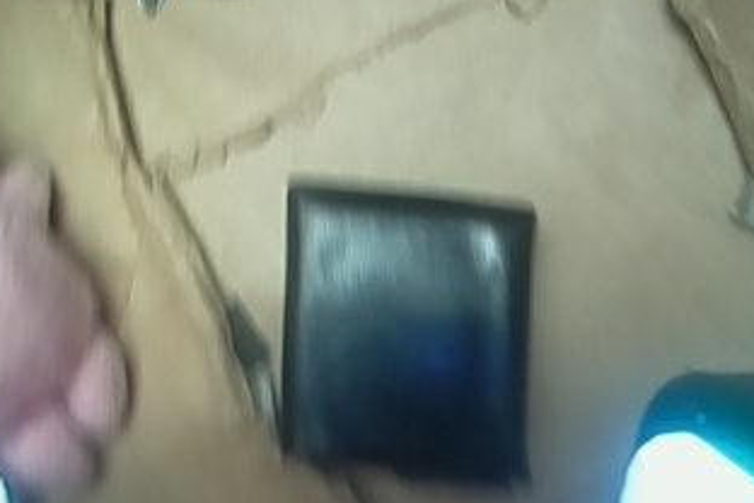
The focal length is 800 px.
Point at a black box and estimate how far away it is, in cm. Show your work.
Position in the image: (409, 332)
Endpoints: (402, 474), (412, 192)
Span in the image = sqrt((412 - 402)^2 + (474 - 192)^2) = 282 px
Actual span ≈ 4.8 cm
Depth = focal length * actual span / span in the image = 800 * 4.8 / 282 = 13.6 cm
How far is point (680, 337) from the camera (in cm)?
14.6
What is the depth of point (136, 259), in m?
0.165
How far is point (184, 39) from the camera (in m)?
0.166
